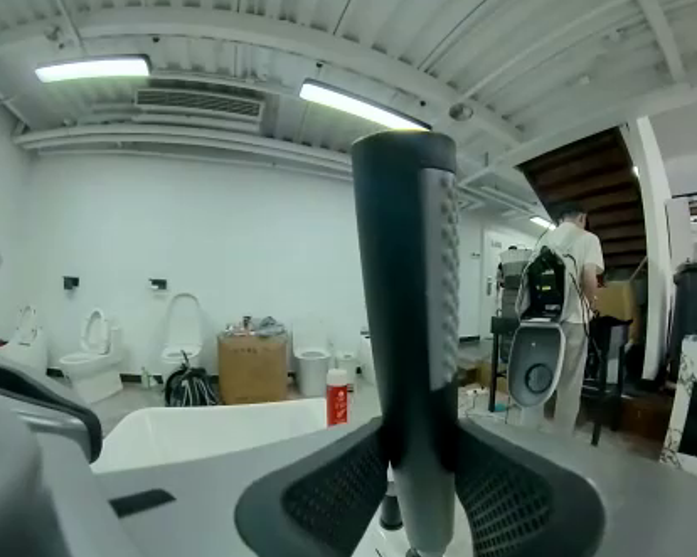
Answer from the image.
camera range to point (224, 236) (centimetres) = 343.4
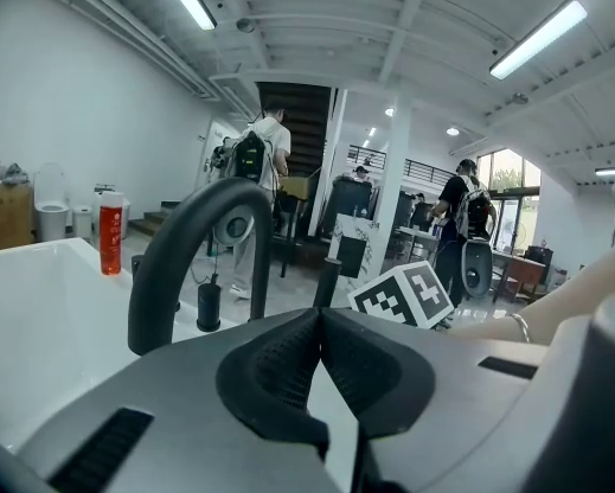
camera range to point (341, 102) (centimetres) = 254.2
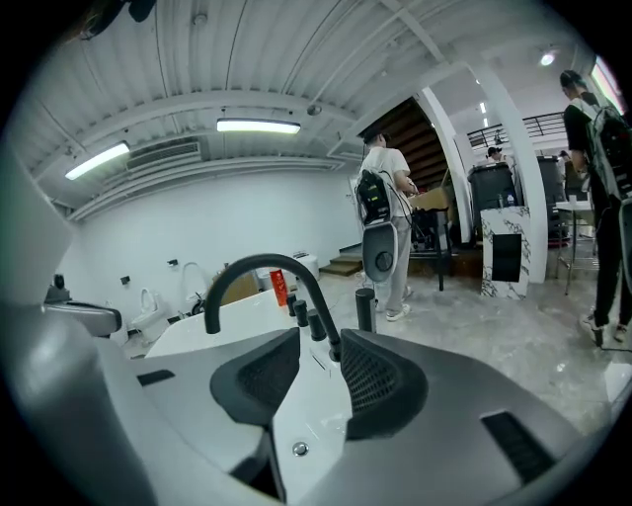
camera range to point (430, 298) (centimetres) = 152.1
